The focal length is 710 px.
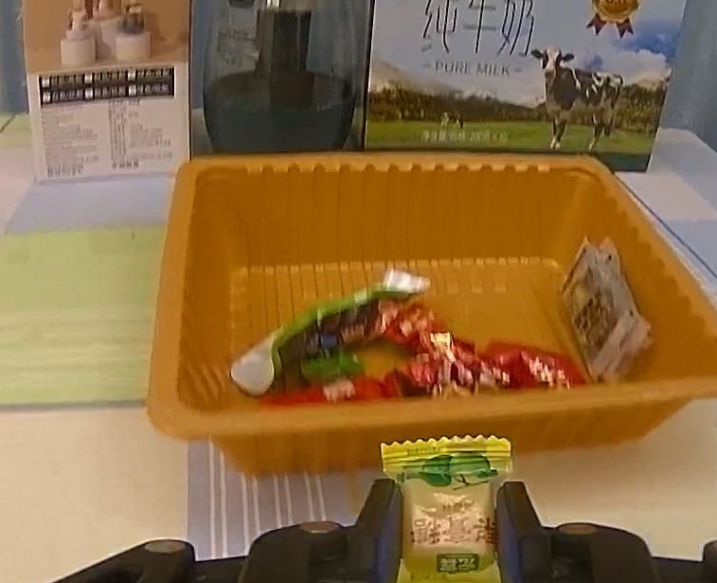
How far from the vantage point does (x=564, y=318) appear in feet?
1.38

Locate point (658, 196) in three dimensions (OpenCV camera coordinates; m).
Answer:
(0.266, -0.087, 0.589)

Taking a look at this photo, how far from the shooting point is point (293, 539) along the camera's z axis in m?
0.10

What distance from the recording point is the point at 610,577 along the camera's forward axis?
81mm

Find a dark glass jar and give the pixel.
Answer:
[282,58]

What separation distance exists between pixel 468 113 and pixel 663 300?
0.27 m

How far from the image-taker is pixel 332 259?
0.45 m

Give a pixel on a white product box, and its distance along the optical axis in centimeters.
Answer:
(109, 58), 50.3 centimeters

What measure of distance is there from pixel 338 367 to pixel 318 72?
0.935 ft

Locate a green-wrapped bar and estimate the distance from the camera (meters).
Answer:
(330, 333), 0.359 meters

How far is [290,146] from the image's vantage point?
55.3 centimetres

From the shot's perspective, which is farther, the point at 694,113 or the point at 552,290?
the point at 694,113

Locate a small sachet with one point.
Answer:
(600,309)

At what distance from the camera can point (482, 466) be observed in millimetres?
157

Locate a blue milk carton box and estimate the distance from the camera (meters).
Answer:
[519, 58], 0.552 meters

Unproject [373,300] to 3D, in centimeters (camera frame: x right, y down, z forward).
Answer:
(0.8, 0.4, 37.9)

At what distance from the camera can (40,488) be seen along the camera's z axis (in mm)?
300

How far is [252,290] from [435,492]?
288 millimetres

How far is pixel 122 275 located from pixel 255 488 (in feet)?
0.63

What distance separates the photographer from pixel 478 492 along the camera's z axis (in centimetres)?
14.9

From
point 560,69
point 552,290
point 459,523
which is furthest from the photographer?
point 560,69

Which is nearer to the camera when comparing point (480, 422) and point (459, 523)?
point (459, 523)

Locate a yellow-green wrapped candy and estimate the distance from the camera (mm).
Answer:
(448, 522), 143 mm
